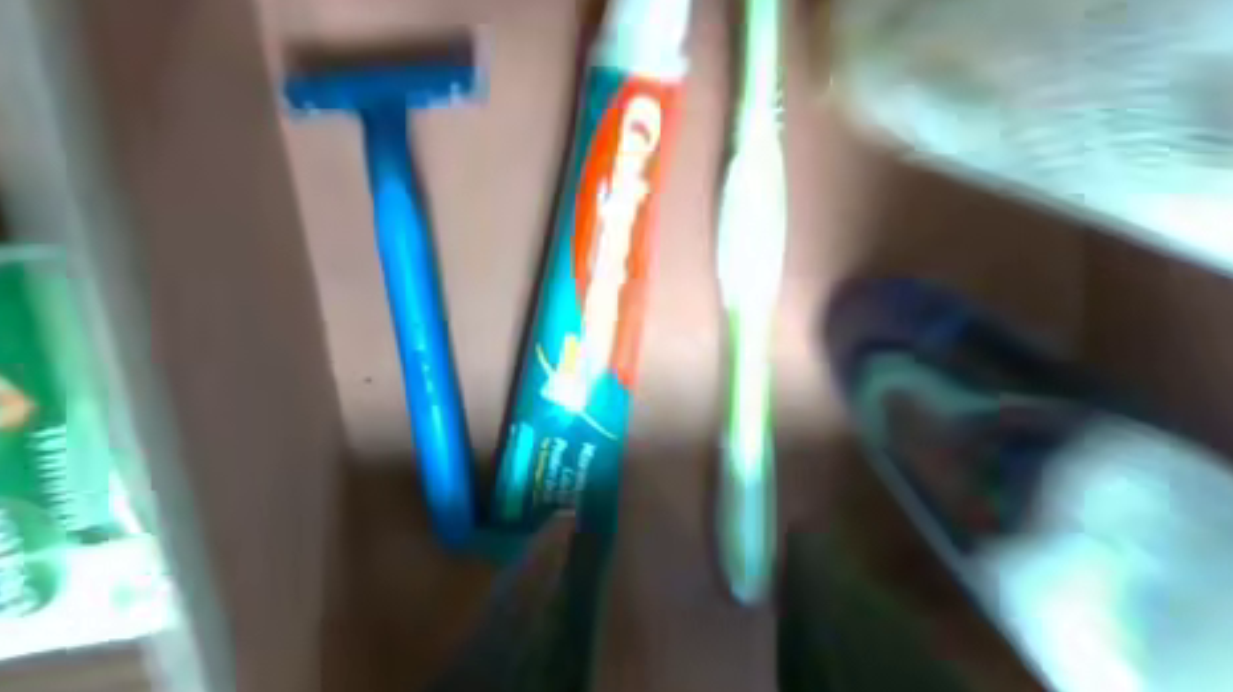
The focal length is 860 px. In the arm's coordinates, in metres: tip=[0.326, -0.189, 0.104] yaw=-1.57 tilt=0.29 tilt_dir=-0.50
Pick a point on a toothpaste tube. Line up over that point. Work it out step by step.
Toothpaste tube: at (592, 277)
Where the gripper would land: (594, 302)
Error right in the image ≈ 0.000 m
Error up in the image ≈ 0.006 m
Image right, in the arm's axes = (cos(yaw), sin(yaw)) = (cos(-1.57), sin(-1.57)) = (0.001, -1.000)
Image up, in the arm's axes = (-sin(yaw), cos(yaw)) = (1.000, 0.001)
Move = error right × image right + error up × image up = 0.000 × (0.001, -1.000) + 0.006 × (1.000, 0.001) = (0.006, 0.000) m
Target = tip + move = (0.326, -0.189) + (0.006, 0.000) = (0.332, -0.189) m
Distance to move = √(0.006² + 0.000²) = 0.006 m
Lined up before moving (within 0.02 m)? 0.006 < 0.02, so yes
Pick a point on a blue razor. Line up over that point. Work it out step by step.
Blue razor: at (412, 300)
Where the gripper would land: (594, 302)
Error right in the image ≈ -0.041 m
Error up in the image ≈ 0.001 m
Image right, in the arm's axes = (cos(yaw), sin(yaw)) = (cos(-1.57), sin(-1.57)) = (0.001, -1.000)
Image up, in the arm's axes = (-sin(yaw), cos(yaw)) = (1.000, 0.001)
Move = error right × image right + error up × image up = -0.041 × (0.001, -1.000) + 0.001 × (1.000, 0.001) = (0.001, 0.041) m
Target = tip + move = (0.326, -0.189) + (0.001, 0.041) = (0.327, -0.148) m
Distance to move = √(0.001² + 0.041²) = 0.041 m
Lined up before moving (within 0.02 m)? 0.041 ≥ 0.02, so no
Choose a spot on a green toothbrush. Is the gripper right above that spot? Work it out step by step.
Green toothbrush: at (749, 221)
Where the gripper would land: (594, 302)
Error right in the image ≈ 0.038 m
Error up in the image ≈ 0.017 m
Image right, in the arm's axes = (cos(yaw), sin(yaw)) = (cos(-1.57), sin(-1.57)) = (0.001, -1.000)
Image up, in the arm's axes = (-sin(yaw), cos(yaw)) = (1.000, 0.001)
Move = error right × image right + error up × image up = 0.038 × (0.001, -1.000) + 0.017 × (1.000, 0.001) = (0.017, -0.038) m
Target = tip + move = (0.326, -0.189) + (0.017, -0.038) = (0.343, -0.227) m
Distance to move = √(0.017² + (-0.038)²) = 0.042 m
Lined up (within 0.02 m)? 0.042 ≥ 0.02, so no
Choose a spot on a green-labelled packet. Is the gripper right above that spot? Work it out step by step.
Green-labelled packet: at (1, 454)
Where the gripper would land: (594, 302)
Error right in the image ≈ -0.119 m
Error up in the image ≈ -0.024 m
Image right, in the arm's axes = (cos(yaw), sin(yaw)) = (cos(-1.57), sin(-1.57)) = (0.001, -1.000)
Image up, in the arm's axes = (-sin(yaw), cos(yaw)) = (1.000, 0.001)
Move = error right × image right + error up × image up = -0.119 × (0.001, -1.000) + (-0.024) × (1.000, 0.001) = (-0.024, 0.119) m
Target = tip + move = (0.326, -0.189) + (-0.024, 0.119) = (0.302, -0.070) m
Distance to move = √((-0.024)² + 0.119²) = 0.121 m
Lined up (within 0.02 m)? 0.121 ≥ 0.02, so no
